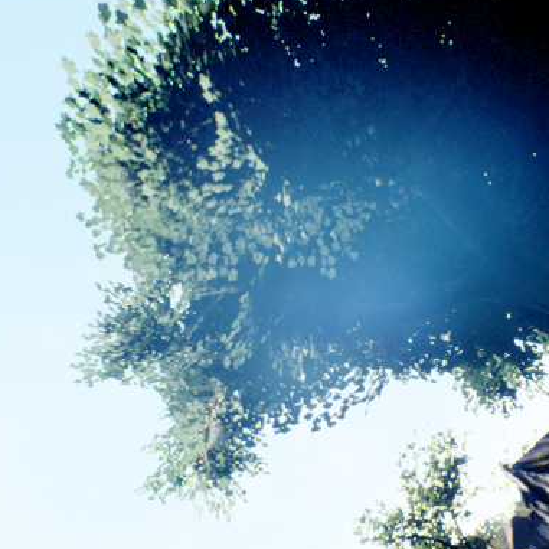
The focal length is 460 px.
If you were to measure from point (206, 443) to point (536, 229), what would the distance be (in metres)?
20.7

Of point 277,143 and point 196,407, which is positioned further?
point 196,407

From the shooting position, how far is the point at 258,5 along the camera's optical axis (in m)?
20.8

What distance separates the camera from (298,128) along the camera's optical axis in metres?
15.4

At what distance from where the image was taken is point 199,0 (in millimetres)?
21794

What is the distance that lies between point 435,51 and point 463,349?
587 inches

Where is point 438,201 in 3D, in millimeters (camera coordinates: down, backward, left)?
(-2836, -18344, -6575)

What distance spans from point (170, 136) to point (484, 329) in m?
23.8

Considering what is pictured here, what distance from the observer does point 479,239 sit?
1881 centimetres

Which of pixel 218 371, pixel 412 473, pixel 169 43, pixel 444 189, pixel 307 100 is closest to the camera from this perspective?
pixel 307 100

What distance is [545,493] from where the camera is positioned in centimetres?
4231

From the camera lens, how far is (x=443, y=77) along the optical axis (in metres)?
20.1

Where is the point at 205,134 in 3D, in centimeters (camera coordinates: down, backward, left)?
(-461, -1720, 224)

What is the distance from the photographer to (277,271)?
19.3 meters

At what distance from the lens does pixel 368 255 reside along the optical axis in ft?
92.5

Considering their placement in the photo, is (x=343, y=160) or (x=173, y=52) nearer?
(x=343, y=160)

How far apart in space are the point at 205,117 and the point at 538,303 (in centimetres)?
1683

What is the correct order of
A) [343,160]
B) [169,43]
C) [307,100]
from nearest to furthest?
[307,100], [343,160], [169,43]

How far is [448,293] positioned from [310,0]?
42.5ft

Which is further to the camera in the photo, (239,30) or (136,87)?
(239,30)

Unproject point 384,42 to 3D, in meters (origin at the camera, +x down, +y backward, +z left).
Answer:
(-9.52, -20.73, -4.73)

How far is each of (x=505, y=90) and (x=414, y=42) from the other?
12.2 ft

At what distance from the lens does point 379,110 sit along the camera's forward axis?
769 inches
